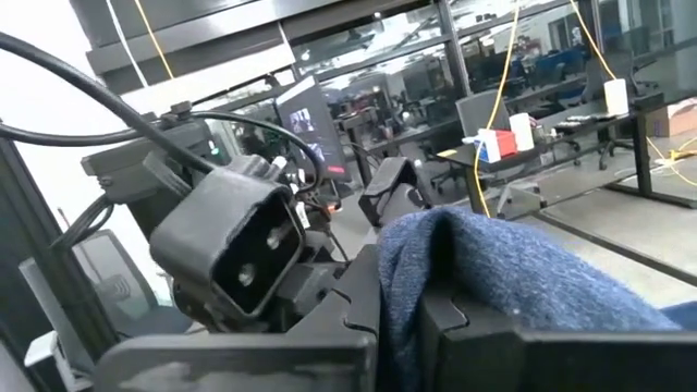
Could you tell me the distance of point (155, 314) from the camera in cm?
203.7

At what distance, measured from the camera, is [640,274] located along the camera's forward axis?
1.929 metres

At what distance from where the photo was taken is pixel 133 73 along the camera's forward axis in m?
2.808

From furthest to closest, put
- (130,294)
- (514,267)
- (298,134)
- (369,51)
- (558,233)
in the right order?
(369,51)
(558,233)
(130,294)
(298,134)
(514,267)

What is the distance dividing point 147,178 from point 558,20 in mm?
4272

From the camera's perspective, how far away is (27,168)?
0.483 metres

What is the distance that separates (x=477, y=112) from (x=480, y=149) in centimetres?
76.0

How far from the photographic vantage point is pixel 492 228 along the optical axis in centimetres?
7.9

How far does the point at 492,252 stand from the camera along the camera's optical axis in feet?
0.242

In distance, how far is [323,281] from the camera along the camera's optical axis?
17.4 cm

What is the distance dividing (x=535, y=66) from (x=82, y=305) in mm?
4009

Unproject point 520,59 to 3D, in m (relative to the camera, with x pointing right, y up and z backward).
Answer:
(1.642, 1.383, -3.505)

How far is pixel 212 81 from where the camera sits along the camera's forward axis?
2995 mm

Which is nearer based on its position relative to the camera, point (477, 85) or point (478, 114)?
point (478, 114)

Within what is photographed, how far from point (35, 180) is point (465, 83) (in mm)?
3552

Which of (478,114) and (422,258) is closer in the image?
(422,258)

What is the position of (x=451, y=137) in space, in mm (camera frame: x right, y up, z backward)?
(967, 605, -3567)

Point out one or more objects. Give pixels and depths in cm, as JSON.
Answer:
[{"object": "cloth", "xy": [408, 294], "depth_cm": 7.4}]
